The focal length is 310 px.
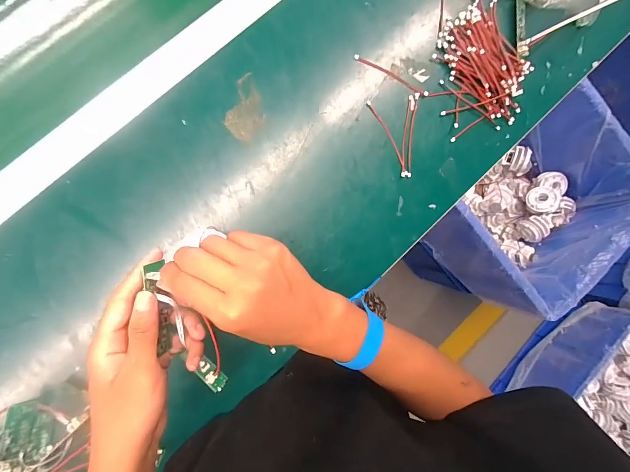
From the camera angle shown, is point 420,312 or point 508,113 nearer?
point 508,113

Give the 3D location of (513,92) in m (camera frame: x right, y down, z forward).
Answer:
(0.269, -0.194, 0.426)

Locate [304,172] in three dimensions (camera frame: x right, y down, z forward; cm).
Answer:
(-1.4, -7.9, 39.1)

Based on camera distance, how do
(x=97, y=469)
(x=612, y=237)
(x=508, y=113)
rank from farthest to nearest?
1. (x=612, y=237)
2. (x=508, y=113)
3. (x=97, y=469)

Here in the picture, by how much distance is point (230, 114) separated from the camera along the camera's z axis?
0.37 metres

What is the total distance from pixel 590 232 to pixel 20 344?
1064 millimetres

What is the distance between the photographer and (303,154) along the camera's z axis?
1.284ft

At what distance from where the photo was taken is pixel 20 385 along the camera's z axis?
35.1 cm

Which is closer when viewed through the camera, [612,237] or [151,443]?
[151,443]

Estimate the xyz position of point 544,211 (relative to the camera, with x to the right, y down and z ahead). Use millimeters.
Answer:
(582, -62, 795)

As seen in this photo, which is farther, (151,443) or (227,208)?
(227,208)

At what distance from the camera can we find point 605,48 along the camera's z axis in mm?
460

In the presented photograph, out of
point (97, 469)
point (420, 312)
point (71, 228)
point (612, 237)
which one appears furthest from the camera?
point (420, 312)

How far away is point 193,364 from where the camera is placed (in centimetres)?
26.1

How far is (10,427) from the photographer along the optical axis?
0.32 metres

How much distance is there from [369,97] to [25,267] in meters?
0.44

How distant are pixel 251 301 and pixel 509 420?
0.775 feet

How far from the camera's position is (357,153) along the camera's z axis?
0.40 metres

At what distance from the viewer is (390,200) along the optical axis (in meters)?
0.41

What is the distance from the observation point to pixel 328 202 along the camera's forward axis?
1.297 ft

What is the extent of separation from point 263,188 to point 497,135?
0.33m

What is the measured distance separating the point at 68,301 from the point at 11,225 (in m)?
0.10

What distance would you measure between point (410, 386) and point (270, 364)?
0.568ft
